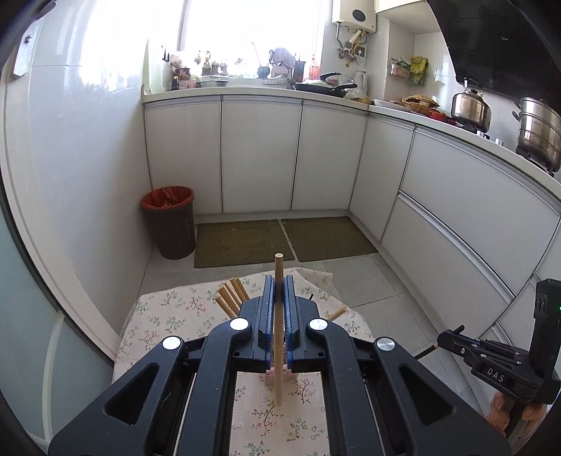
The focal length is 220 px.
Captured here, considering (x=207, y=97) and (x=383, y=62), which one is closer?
(x=207, y=97)

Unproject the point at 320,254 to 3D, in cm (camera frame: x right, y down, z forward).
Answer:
(21.1, 13.3, 112.1)

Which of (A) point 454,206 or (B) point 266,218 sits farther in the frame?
(B) point 266,218

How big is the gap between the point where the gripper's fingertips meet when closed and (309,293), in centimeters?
45.7

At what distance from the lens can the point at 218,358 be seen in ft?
0.195

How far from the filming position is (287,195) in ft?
4.098

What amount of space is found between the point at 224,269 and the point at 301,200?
0.615 metres

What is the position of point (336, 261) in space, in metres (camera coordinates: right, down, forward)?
(0.285, 0.164, 1.083)

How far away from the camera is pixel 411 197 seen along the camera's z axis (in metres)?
0.839

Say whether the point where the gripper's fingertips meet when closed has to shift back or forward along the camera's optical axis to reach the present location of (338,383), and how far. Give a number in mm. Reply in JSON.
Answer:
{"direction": "back", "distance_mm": 82}

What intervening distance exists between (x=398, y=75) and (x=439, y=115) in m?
0.475

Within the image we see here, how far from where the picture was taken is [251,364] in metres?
0.065

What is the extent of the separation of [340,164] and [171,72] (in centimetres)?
130.2

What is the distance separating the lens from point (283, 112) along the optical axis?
3.180ft

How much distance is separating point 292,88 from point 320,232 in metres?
0.960

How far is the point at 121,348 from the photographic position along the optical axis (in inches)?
13.60

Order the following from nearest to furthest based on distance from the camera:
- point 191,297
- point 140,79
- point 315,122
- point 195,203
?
1. point 191,297
2. point 140,79
3. point 315,122
4. point 195,203

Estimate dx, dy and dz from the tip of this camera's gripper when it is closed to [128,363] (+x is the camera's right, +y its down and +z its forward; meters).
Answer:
(-0.337, 0.262, 0.189)

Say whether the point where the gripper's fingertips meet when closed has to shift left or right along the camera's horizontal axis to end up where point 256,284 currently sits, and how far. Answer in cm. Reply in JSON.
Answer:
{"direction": "left", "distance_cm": 6.4}

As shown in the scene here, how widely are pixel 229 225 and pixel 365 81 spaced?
4.777 feet

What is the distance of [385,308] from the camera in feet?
2.743

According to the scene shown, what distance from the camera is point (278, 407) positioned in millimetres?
307

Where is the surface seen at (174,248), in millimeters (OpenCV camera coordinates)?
(-510, 89, 950)

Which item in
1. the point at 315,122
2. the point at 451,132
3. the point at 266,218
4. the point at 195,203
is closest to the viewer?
the point at 451,132

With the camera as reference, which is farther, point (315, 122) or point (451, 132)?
point (315, 122)

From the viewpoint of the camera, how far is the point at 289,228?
51.34 inches

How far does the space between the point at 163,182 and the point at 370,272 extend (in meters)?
1.184
